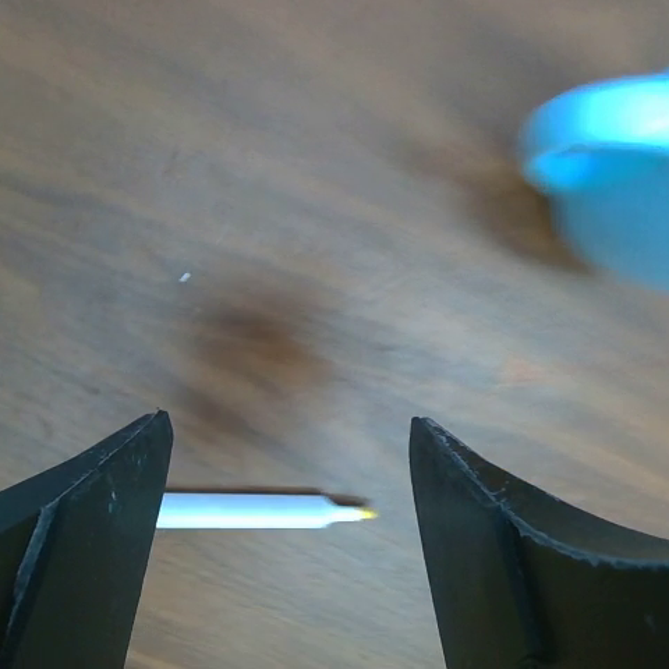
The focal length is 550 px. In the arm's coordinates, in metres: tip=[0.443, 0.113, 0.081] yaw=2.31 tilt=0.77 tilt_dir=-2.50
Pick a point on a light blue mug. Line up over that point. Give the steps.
Light blue mug: at (658, 181)
Going straight down, the gripper lands at: (278, 388)
Offset right in the picture ≈ 0.098 m
Offset up in the picture ≈ 0.068 m
Picture right, in the arm's axes = (cos(yaw), sin(yaw)) = (cos(2.31), sin(2.31)) = (-0.674, 0.739)
Picture up, in the arm's axes = (-sin(yaw), cos(yaw)) = (-0.739, -0.674)
Move = offset right * picture right + offset up * picture up = 0.098 * (-0.674, 0.739) + 0.068 * (-0.739, -0.674) = (-0.116, 0.027) m
Goal = tip + move = (0.443, 0.113) + (-0.116, 0.027) = (0.327, 0.140) m
Length of the move = sqrt((-0.116)^2 + 0.027^2) = 0.119 m
Already lined up (within 0.02 m)? 0.119 >= 0.02, so no
